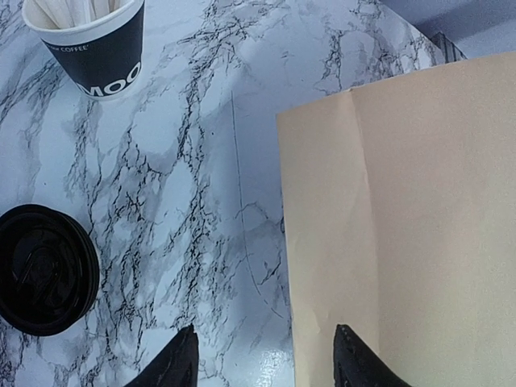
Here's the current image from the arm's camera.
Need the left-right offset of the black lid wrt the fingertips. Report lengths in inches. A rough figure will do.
left: 6 inches
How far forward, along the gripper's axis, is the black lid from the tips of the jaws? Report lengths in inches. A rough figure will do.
2 inches
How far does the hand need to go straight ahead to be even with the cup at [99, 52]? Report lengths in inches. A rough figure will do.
4 inches
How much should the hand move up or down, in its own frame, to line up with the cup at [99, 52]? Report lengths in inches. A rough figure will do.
up: 5 inches
